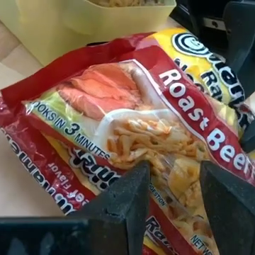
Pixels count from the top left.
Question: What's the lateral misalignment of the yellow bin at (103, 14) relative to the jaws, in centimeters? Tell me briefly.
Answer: Close to 4.1 centimeters to the left.

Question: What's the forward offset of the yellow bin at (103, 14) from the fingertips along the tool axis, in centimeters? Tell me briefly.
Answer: Around 5.5 centimeters to go.

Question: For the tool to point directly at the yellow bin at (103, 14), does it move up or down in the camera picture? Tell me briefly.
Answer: Up.

